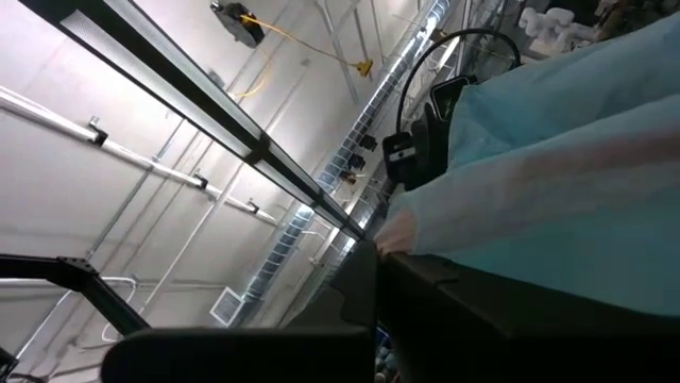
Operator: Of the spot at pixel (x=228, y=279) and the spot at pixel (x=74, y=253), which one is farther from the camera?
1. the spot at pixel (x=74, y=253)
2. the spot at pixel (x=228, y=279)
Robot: 2
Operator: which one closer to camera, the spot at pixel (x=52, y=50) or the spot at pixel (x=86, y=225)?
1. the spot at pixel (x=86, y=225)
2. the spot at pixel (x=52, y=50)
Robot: 2
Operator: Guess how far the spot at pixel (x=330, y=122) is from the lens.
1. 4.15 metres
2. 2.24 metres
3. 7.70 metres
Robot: 1
